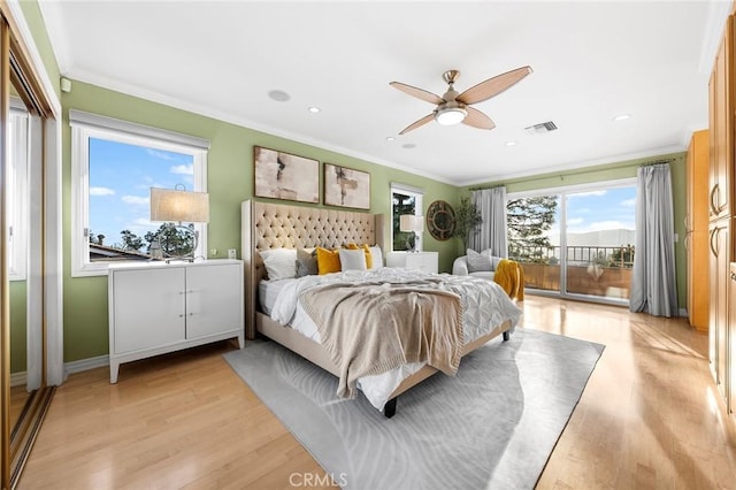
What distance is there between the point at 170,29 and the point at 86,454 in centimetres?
263

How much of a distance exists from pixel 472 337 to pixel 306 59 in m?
2.65

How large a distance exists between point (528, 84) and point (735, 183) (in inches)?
63.0

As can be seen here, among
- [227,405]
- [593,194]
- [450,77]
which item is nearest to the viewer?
[227,405]

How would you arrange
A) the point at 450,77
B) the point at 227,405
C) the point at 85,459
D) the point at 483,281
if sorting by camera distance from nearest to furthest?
the point at 85,459 < the point at 227,405 < the point at 450,77 < the point at 483,281

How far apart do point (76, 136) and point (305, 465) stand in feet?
10.3

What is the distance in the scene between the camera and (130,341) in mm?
2340

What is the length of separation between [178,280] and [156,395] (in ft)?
2.99

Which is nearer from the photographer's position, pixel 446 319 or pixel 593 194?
pixel 446 319

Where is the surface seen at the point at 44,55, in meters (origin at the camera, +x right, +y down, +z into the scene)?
(-2.12, -1.24, 1.92)

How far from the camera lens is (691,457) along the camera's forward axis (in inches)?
59.3

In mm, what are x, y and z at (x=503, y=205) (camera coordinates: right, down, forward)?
(2777, -816, 6035)

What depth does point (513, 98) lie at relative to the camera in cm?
291

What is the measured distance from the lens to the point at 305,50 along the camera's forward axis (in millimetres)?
2227

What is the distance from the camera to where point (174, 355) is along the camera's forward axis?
2.83 metres

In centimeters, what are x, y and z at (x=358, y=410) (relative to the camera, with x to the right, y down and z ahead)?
(-6, 107, 191)

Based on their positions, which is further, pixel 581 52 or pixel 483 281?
pixel 483 281

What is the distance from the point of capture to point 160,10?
1.88 meters

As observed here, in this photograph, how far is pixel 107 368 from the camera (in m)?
2.55

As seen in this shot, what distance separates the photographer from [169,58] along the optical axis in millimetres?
2336

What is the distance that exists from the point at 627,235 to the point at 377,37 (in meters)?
5.29

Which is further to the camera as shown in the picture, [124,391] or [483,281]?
[483,281]

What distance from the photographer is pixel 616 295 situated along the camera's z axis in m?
5.06
